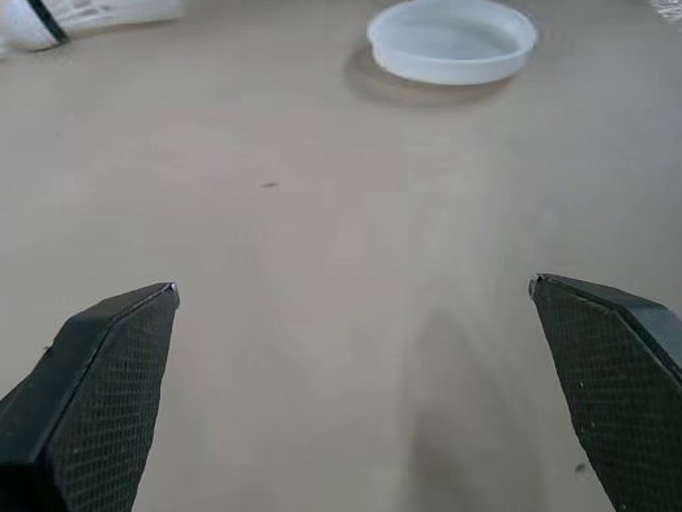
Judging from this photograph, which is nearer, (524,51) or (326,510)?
(326,510)

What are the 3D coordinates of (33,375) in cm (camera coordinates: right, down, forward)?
(-4.0, 1.6, 6.5)

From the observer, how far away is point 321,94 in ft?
0.759

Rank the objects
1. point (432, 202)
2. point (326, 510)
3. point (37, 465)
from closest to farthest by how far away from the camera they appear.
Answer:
point (37, 465), point (326, 510), point (432, 202)

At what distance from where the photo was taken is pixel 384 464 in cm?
12.3

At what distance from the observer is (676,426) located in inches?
2.50

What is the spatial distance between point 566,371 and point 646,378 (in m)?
0.023

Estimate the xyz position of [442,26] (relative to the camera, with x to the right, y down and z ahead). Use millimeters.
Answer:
(50, -113, 252)

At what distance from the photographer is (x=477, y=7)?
250 mm

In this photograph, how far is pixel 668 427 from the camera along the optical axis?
0.065 metres

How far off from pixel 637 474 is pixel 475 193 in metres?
0.127

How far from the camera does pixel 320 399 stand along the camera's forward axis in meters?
0.134

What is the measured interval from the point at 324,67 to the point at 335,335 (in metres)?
0.152

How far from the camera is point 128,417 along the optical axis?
7.3 centimetres

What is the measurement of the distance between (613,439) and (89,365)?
0.244 feet

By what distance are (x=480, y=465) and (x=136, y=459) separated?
0.080 metres

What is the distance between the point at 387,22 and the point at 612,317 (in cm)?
21.1

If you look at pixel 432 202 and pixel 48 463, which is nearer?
pixel 48 463

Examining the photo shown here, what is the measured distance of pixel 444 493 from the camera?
11.8cm

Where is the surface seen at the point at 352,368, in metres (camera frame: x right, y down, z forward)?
(0.003, 0.031, 0.141)

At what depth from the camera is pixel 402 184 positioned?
0.191 metres

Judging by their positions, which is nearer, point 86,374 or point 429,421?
point 86,374

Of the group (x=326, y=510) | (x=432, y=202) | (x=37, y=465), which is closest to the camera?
(x=37, y=465)
